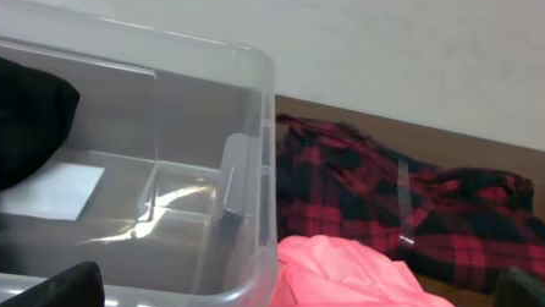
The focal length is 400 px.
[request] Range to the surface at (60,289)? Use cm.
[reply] Roughly 8.3 cm.
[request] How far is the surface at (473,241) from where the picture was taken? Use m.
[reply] Looks like 0.338 m.
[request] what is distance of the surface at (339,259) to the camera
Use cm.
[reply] Somewhere near 30.0 cm.
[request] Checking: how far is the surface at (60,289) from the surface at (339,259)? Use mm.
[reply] About 242 mm.
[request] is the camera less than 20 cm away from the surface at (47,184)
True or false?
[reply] false
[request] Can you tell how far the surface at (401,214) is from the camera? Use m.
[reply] Roughly 0.349 m from the viewpoint.
